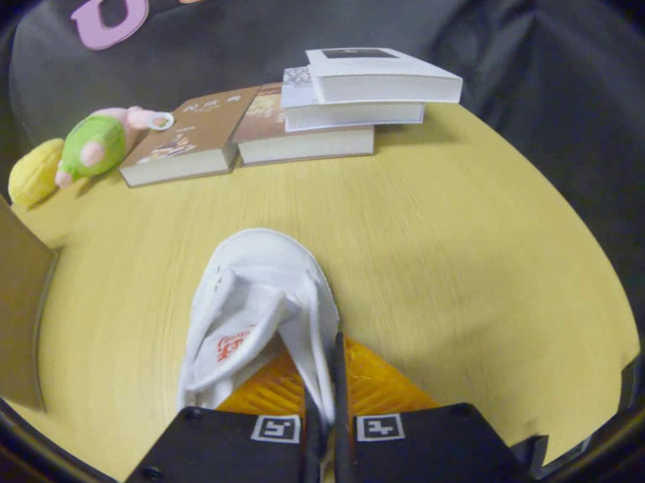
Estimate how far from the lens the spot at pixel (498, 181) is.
Roughly 29.2 cm from the viewpoint.
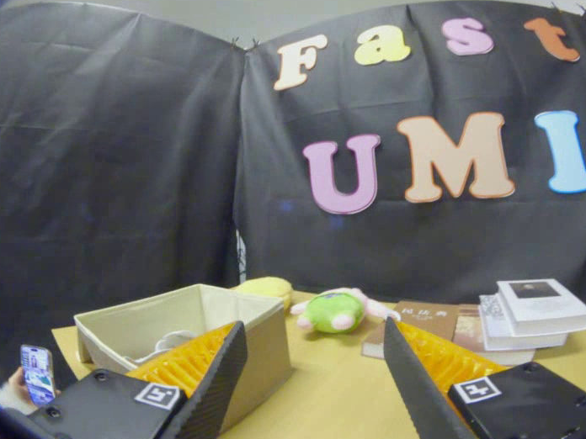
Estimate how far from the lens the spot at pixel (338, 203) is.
Roughly 105.8 cm from the viewpoint.
